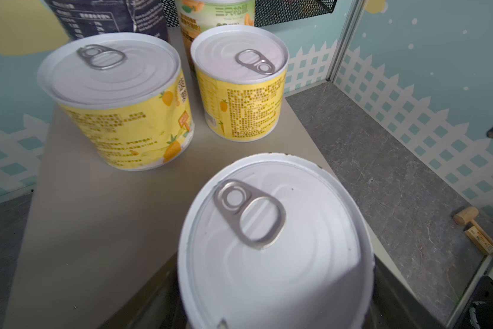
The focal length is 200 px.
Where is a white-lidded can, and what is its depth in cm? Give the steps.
Pixel: (277, 259)
Edge pixels: (180, 241), (370, 241)
Apparent size = 370 - 180 = 190 px
Physical size ≈ 7.2 cm
Distance = focal length · physical size / apparent size = 200 · 7.2 / 190 = 7.6 cm
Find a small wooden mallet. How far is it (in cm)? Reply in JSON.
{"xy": [464, 216], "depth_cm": 54.3}
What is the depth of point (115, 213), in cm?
13.3
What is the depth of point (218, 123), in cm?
16.9
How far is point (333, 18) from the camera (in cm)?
70.6
